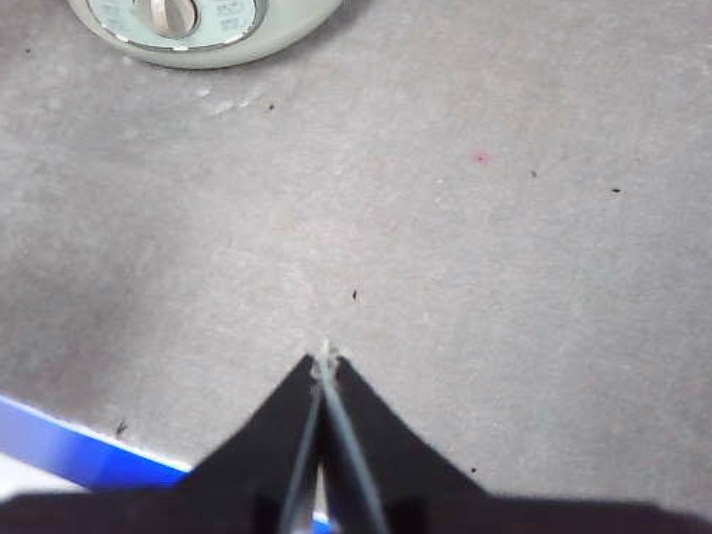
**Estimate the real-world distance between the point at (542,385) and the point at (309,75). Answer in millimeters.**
276mm

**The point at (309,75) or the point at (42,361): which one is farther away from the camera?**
The point at (309,75)

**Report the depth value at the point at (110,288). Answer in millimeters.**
422mm

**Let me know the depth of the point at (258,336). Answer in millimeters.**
404mm

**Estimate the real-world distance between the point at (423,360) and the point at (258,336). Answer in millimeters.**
103mm

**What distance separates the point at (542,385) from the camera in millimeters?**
381mm

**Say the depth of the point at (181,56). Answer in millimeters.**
457mm

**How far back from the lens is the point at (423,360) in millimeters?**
390mm

